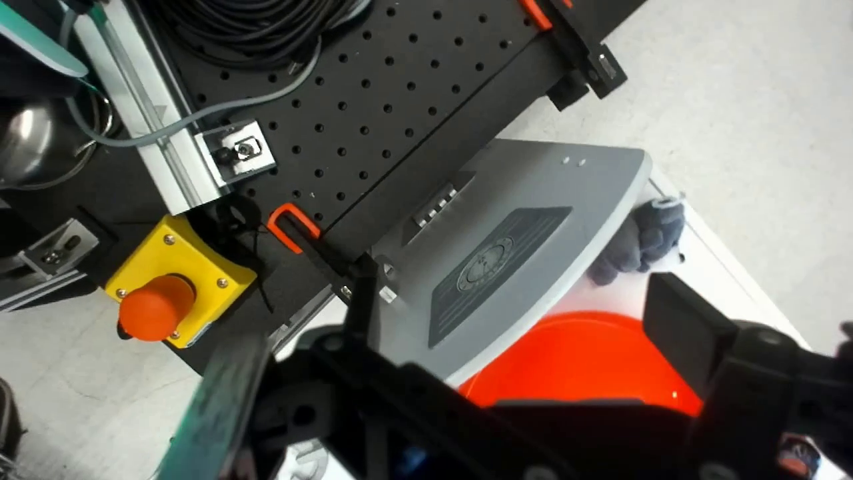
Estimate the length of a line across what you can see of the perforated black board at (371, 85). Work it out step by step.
Actual size ≈ 10.1 cm
Edges: (331, 41), (421, 140)
Size in the image = sqrt((421 - 331)^2 + (140 - 41)^2) = 134 px
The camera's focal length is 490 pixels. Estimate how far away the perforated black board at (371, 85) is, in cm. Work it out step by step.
Distance from the camera = focal length * actual size / size in the image = 490 * 10.1 / 134 = 36.9 cm
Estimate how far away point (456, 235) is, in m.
0.492
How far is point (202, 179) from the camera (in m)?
0.353
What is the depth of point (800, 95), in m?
1.171
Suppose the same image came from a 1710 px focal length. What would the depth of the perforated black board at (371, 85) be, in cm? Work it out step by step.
Distance from the camera = focal length * actual size / size in the image = 1710 * 10.1 / 134 = 128.9 cm
